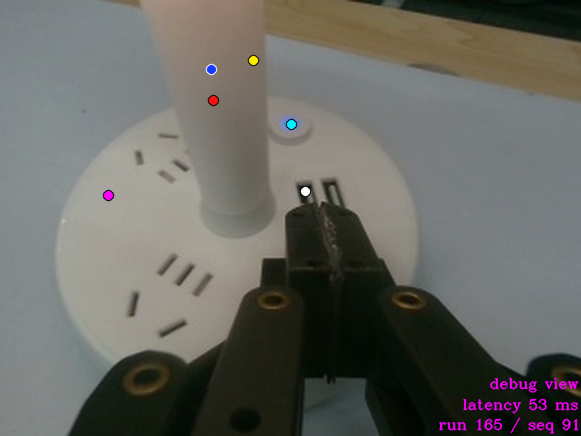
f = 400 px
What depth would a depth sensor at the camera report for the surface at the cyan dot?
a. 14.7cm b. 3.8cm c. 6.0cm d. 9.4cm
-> a
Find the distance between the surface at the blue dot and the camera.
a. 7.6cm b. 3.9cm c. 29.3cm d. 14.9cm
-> a
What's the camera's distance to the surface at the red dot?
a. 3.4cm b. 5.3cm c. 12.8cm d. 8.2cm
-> d
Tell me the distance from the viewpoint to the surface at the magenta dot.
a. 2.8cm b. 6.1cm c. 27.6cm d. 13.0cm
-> d
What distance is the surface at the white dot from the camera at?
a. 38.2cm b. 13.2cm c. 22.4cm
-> b
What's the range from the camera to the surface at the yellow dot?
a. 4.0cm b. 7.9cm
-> b
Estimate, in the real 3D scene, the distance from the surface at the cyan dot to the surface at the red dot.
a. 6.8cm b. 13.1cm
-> a
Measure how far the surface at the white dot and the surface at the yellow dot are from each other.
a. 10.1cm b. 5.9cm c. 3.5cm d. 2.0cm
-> b
